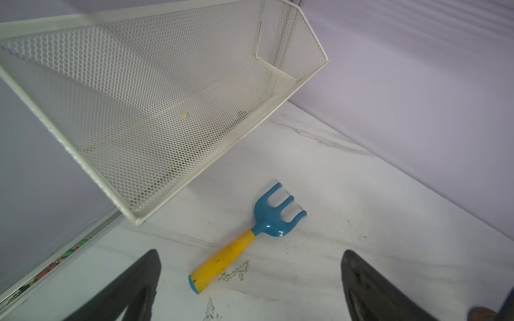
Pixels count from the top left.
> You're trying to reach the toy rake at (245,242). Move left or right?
Left.
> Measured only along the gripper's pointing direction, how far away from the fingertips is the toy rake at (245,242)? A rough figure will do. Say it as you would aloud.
One hundred twenty-one millimetres.
